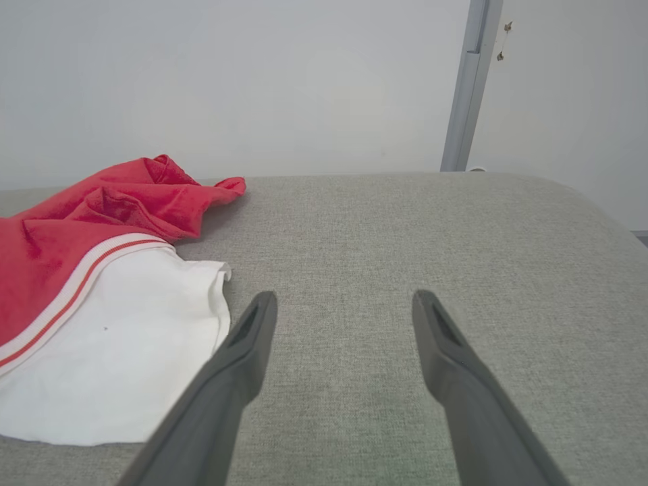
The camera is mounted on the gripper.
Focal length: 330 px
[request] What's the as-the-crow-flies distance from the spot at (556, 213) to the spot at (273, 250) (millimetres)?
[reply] approx. 259 millimetres
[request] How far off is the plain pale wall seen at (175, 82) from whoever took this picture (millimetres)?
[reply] approx. 457 millimetres
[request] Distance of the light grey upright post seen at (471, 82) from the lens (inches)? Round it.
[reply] approx. 20 inches
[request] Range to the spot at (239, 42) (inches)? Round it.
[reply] approx. 17 inches
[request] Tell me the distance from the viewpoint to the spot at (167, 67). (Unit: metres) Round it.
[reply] approx. 0.45 metres
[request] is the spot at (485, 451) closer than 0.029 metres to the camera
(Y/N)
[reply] N
